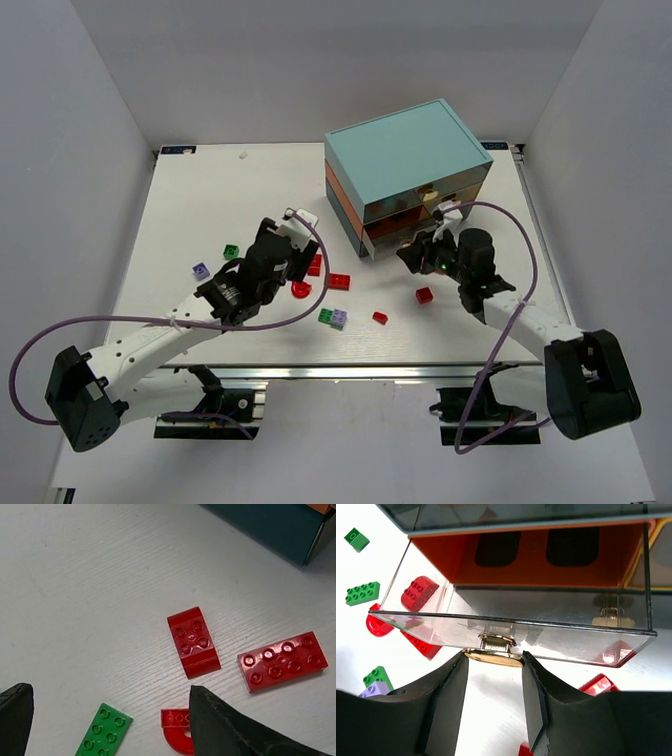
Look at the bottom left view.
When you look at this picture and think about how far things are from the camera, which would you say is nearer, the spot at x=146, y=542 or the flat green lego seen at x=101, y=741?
flat green lego seen at x=101, y=741
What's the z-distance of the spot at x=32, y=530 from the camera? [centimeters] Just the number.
41.4
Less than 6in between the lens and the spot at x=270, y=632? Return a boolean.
False
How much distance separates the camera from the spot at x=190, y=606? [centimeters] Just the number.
35.4
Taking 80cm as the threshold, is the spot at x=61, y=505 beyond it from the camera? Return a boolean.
False
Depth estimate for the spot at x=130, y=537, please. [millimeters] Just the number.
387
